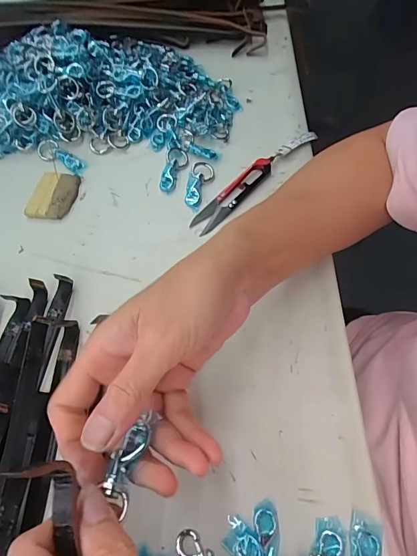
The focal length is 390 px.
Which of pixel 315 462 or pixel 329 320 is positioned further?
pixel 329 320

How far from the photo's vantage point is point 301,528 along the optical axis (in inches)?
9.30

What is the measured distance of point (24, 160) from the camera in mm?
406

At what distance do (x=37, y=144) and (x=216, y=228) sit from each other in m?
0.221

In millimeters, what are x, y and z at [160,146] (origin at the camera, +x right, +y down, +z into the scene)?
(-50, -138, 407)

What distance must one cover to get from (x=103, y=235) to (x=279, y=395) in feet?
0.677

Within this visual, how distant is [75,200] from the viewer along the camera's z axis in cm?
37.6

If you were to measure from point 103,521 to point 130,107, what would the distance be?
15.20 inches

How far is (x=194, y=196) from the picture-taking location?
1.219ft

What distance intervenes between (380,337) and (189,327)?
0.282 m

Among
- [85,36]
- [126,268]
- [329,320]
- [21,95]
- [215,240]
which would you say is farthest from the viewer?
[85,36]

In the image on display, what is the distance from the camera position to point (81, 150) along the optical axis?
408mm

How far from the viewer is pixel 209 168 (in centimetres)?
38.7

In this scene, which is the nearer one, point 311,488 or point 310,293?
point 311,488

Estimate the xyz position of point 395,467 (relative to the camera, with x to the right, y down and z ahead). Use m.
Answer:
(0.143, 0.145, 0.297)

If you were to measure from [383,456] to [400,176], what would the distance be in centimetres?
22.2

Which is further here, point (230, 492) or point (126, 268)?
point (126, 268)

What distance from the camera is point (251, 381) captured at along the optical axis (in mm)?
280

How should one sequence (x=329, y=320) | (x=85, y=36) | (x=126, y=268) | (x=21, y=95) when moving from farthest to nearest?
(x=85, y=36)
(x=21, y=95)
(x=126, y=268)
(x=329, y=320)

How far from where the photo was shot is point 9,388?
278 millimetres

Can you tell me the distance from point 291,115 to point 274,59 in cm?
10.7

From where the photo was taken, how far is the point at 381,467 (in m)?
0.311

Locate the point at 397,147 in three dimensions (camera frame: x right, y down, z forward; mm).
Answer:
(148, -102, 302)
